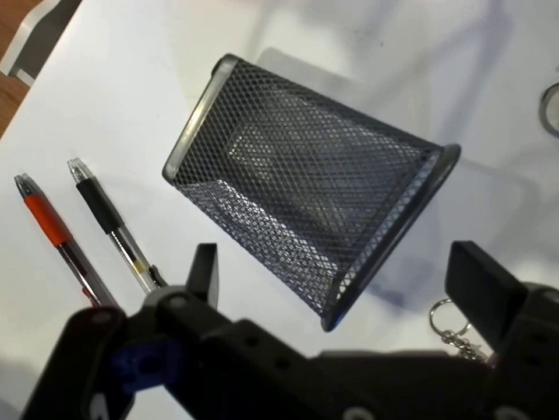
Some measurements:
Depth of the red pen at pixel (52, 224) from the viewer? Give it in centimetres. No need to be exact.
28 cm

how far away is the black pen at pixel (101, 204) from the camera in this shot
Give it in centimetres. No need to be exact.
28 cm

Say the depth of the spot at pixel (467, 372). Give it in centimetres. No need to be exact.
9 cm

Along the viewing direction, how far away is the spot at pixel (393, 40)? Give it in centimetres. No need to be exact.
25 cm

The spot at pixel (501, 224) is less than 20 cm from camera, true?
no

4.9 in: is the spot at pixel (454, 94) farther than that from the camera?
yes

